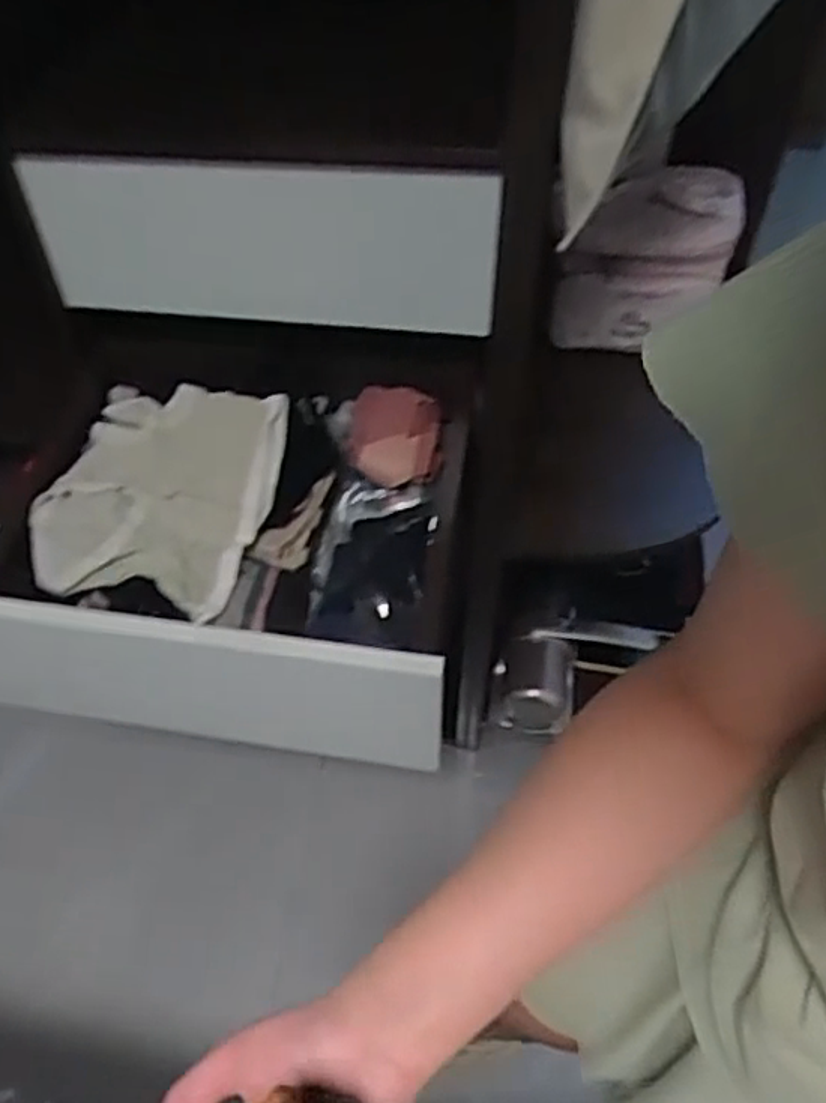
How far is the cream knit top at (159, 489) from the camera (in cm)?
93.2
